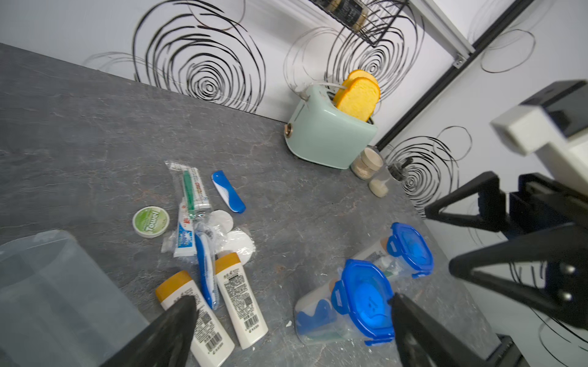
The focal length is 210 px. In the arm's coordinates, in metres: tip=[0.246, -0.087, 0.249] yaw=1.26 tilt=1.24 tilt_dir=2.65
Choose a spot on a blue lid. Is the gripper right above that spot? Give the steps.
Blue lid: at (362, 293)
Going straight down, the gripper lands at: (201, 350)
Gap right in the image ~ 0.152 m
Gap up in the image ~ 0.049 m
Image right, in the arm's axes = (cos(yaw), sin(yaw)) = (cos(1.26), sin(1.26)) = (0.306, 0.952)
Image up, in the arm's axes = (-sin(yaw), cos(yaw)) = (-0.952, 0.306)
Move = gap right * image right + gap up * image up = 0.152 * (0.306, 0.952) + 0.049 * (-0.952, 0.306) = (0.000, 0.160) m
Goal = tip + move = (0.246, -0.087) + (0.000, 0.160) = (0.246, 0.073) m
Length of the move = sqrt(0.000**2 + 0.160**2) = 0.160 m
Lined up (within 0.02 m)? 0.160 >= 0.02, so no
